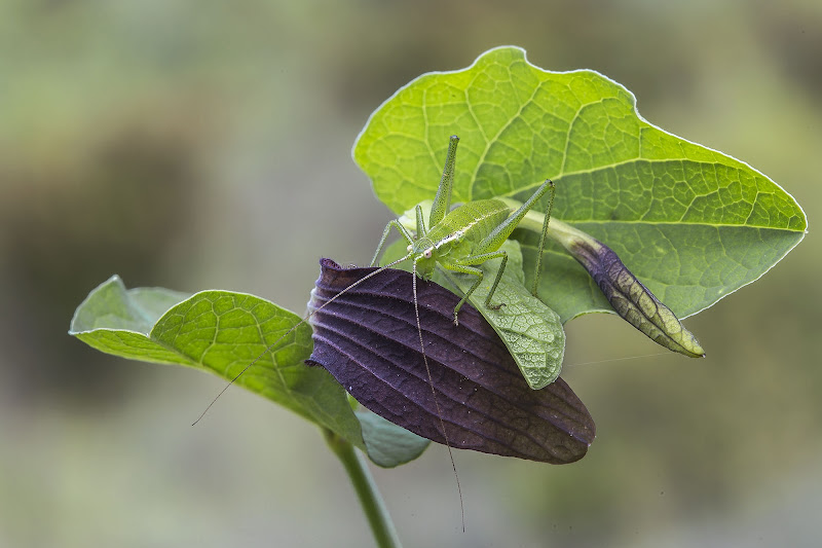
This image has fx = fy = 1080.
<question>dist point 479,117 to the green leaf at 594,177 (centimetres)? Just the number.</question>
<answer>1.1</answer>
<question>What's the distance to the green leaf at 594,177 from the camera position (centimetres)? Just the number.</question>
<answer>8.7</answer>
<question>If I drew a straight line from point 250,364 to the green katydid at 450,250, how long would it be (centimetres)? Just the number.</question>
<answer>2.1</answer>
